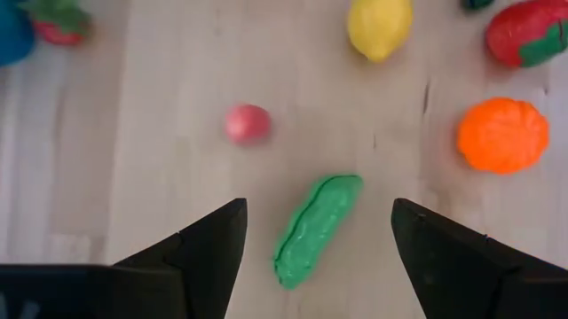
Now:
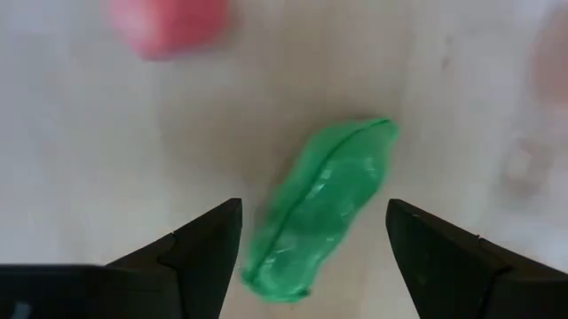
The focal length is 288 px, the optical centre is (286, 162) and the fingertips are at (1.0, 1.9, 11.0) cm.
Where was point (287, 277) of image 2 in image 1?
[299, 257]
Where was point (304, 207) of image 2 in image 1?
[308, 216]
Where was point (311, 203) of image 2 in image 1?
[311, 214]
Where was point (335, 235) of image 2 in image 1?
[326, 234]
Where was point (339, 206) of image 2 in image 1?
[327, 218]
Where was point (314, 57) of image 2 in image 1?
[309, 144]
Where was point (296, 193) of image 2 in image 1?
[303, 208]
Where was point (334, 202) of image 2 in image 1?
[324, 215]
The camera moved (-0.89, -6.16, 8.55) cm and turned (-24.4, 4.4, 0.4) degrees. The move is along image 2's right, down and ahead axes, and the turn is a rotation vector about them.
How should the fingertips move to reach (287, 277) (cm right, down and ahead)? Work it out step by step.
In image 1: (299, 257)
Lens distortion: small
Without the rotation = (299, 257) rotated by (24.4, -4.4, -0.4) degrees = (277, 131)
Shift in y = 131 − 277 = -146 px
Pixels from centre = 131 − 162 = -31 px
Depth = (focal length × move down − pixels from centre × move ahead) ÷ shift = (288 × (-6.16) − (-31) × 8.55) ÷ (-146) = (-1774.08 − (-265.05)) ÷ (-146) = -1509.03 ÷ (-146) = 10.3 cm
Right of the camera = (x − centre x) × depth ÷ focal length = (287 − 286) × 10.3 ÷ 288 = 0.0 cm
Down from the camera = (y − centre y) × depth ÷ focal length = (277 − 162) × 10.3 ÷ 288 = 4.1 cm
Offset = (right, down, depth) − fingertips = (0.0, 4.1, 10.3) − (1.0, 1.9, 11.0) = (-1.0, 2.2, -0.7) cm
If I closed now, would that point be between the fingertips? no
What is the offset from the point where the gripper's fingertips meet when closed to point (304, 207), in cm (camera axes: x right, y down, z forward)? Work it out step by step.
In image 1: (308, 216)
Lens distortion: small
Without the rotation = (308, 216) rotated by (24.4, -4.4, -0.4) degrees = (286, 91)
Shift in y = 91 − 207 = -116 px
Pixels from centre = 91 − 162 = -71 px
Depth = (focal length × move down − pixels from centre × move ahead) ÷ shift = (288 × (-6.16) − (-71) × 8.55) ÷ (-116) = (-1774.08 − (-607.05)) ÷ (-116) = -1167.03 ÷ (-116) = 10.1 cm
Right of the camera = (x − centre x) × depth ÷ focal length = (304 − 286) × 10.1 ÷ 288 = 0.6 cm
Down from the camera = (y − centre y) × depth ÷ focal length = (207 − 162) × 10.1 ÷ 288 = 1.6 cm
Offset = (right, down, depth) − fingertips = (0.6, 1.6, 10.1) − (1.0, 1.9, 11.0) = (-0.4, -0.3, -0.9) cm
If I closed now, would that point be between the fingertips? yes
